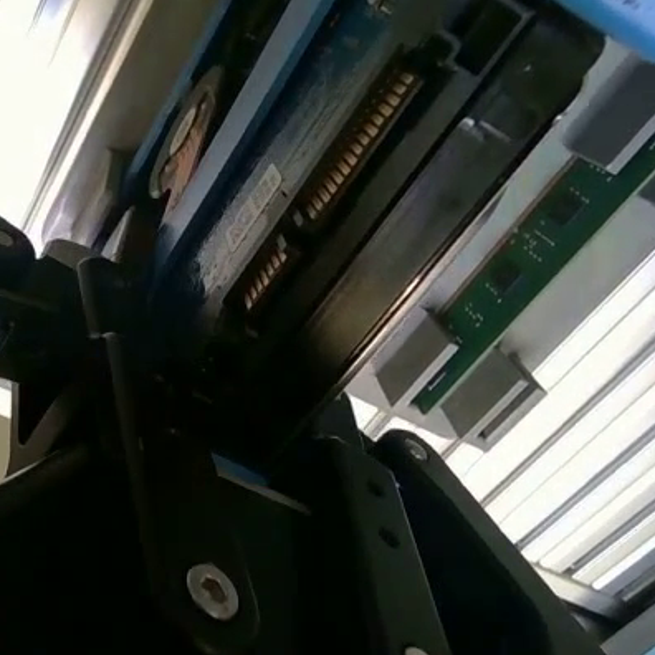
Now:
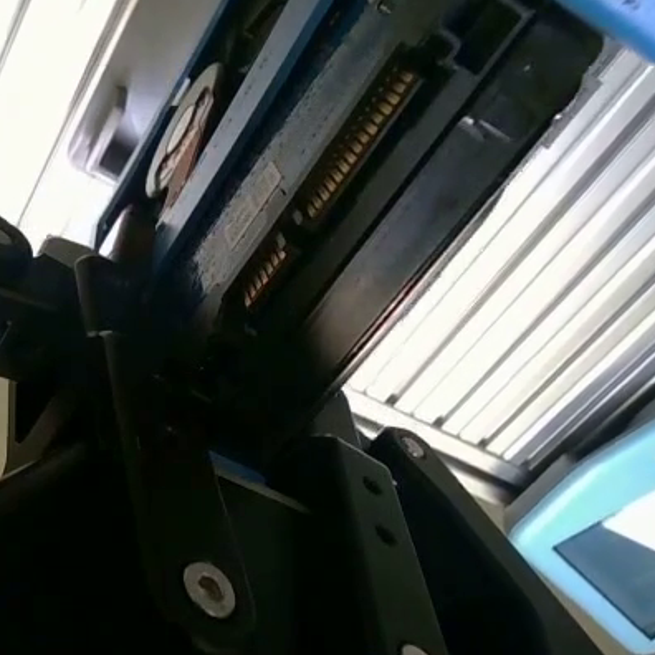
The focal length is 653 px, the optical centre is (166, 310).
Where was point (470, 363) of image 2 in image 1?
[561, 482]
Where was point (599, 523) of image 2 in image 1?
out of view
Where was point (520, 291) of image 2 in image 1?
[633, 399]
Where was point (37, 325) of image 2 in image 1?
on the gripper
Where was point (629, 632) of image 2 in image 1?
out of view
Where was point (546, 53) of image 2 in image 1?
on the gripper
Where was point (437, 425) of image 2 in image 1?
hidden
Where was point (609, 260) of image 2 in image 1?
out of view
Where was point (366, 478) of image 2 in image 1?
on the gripper
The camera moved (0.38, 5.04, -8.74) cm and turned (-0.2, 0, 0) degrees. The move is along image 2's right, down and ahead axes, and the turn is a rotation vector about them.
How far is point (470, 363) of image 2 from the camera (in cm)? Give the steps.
Same point in image 1: (561, 482)
Lens distortion: small
Without the rotation = (561, 482) rotated by (0.2, 0, 0) degrees = (561, 480)
Parallax in y = 480 - 363 = 117 px
Pixels from centre = 480 - 310 = 170 px
Depth = (focal length * move down - pixels from centre * move ahead) / parallax = (653 * 5.04 - 170 * (-8.74)) / 117 = (3291.12 - (-1485.8)) / 117 = 4776.92 / 117 = 40.8 cm
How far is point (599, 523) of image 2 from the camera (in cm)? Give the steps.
Same point in image 1: out of view, so can't triangulate
Depth by eye ~ 42.5 cm
